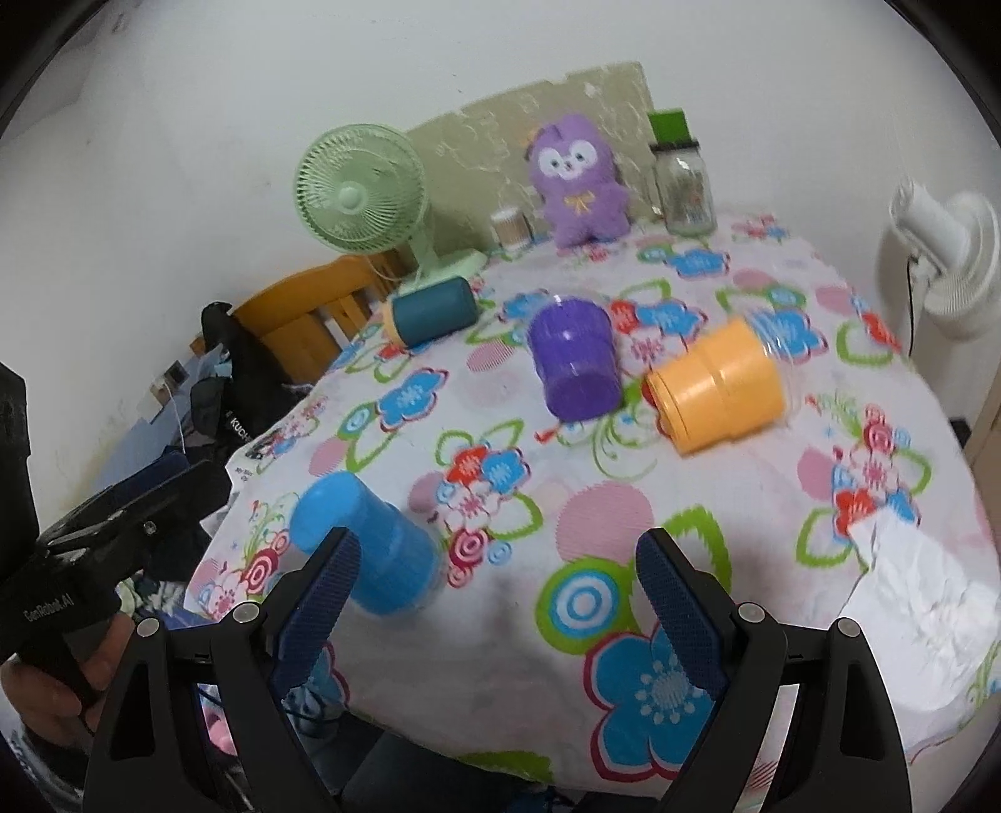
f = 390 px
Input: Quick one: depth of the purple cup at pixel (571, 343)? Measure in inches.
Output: 10.1
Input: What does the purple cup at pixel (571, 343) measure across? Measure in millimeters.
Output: 57
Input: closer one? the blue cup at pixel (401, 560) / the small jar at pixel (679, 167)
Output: blue cup
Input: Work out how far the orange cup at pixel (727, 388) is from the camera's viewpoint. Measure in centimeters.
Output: 18.3
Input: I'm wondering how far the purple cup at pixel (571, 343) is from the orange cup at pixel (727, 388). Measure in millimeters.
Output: 112
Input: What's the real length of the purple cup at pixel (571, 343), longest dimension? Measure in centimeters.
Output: 9.2
